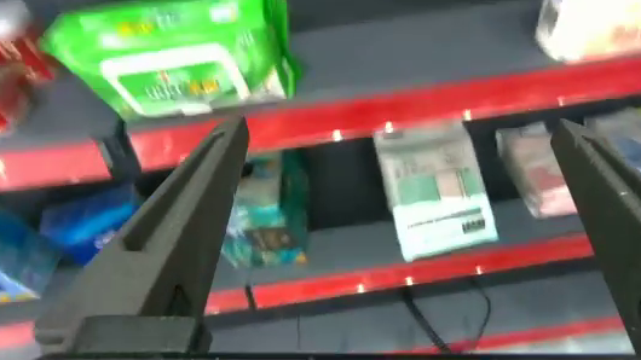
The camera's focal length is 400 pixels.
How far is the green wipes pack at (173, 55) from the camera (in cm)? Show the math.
Real span ≈ 21.1 cm
Edges: (74, 72), (287, 36)
Apparent span = √((287 − 74)² + (72 − 36)²) = 216 px
Distance = focal length × real span / apparent span = 400 × 21.1 / 216 = 39.1 cm
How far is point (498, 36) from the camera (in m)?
0.468
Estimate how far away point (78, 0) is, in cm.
64.0
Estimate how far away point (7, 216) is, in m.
0.777
